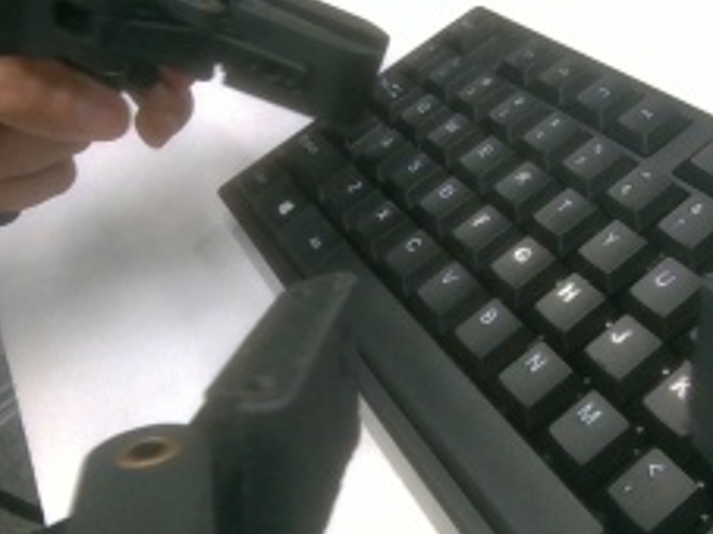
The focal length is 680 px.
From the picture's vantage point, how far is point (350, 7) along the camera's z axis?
0.339 metres

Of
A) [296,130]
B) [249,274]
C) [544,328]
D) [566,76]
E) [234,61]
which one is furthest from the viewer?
[296,130]

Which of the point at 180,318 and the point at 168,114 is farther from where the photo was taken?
the point at 180,318

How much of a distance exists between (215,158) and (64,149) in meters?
0.077

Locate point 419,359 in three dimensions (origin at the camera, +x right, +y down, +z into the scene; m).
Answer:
(0.017, 0.024, 0.175)

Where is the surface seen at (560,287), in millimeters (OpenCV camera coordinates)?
(52, 5, 169)

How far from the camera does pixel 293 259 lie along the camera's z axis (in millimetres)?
222

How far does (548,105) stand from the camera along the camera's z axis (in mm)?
219

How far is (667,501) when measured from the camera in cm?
12.5

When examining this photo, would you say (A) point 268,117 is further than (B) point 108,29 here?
Yes

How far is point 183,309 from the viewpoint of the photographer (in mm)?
250

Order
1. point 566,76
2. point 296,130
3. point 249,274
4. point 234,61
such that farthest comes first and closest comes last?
point 296,130, point 249,274, point 566,76, point 234,61

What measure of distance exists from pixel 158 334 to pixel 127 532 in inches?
7.67

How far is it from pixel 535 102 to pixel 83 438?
0.594 ft

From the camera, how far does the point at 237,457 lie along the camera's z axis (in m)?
0.069

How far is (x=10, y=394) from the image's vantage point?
4.161 ft

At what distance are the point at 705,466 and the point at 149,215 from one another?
0.767 feet

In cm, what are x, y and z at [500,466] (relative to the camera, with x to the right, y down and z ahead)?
(3.2, 4.4, 14.7)

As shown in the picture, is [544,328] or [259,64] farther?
[259,64]

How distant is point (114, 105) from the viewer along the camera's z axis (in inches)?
8.18

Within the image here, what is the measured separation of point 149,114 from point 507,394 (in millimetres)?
140

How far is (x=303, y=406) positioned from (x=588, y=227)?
130 millimetres

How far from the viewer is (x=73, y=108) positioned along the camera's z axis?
0.199 meters
